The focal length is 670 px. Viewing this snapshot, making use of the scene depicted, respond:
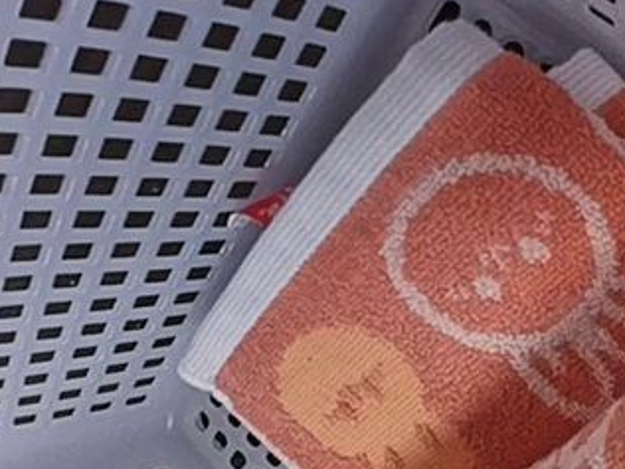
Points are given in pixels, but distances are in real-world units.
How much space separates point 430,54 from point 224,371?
10.3 cm

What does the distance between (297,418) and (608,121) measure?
0.11 meters

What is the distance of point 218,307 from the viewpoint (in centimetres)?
17.7

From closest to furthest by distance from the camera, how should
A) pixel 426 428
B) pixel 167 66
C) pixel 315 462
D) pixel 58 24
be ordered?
pixel 58 24 < pixel 167 66 < pixel 426 428 < pixel 315 462

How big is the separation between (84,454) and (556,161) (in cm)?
18.0

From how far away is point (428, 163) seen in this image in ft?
0.46

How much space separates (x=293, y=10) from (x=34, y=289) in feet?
0.30

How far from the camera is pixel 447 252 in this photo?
14.2 cm

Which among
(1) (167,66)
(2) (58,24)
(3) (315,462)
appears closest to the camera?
(2) (58,24)

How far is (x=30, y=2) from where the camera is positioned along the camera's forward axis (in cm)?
10.5

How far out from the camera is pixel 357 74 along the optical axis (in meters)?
0.17

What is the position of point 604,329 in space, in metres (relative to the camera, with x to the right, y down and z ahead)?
(0.061, 0.021, 0.131)

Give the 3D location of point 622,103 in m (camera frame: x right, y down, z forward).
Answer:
(0.063, -0.025, 0.125)

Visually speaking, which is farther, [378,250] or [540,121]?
[378,250]

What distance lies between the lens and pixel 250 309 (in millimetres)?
172

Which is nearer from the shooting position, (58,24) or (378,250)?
(58,24)

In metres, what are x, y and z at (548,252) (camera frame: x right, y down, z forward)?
(0.048, 0.004, 0.132)

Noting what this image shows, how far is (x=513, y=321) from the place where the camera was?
5.54 inches

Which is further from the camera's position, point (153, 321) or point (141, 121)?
point (153, 321)

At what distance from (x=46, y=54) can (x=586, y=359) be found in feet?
0.41

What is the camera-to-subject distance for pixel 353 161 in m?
0.15

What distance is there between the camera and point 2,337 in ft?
0.53

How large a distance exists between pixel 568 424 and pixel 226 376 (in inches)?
3.65
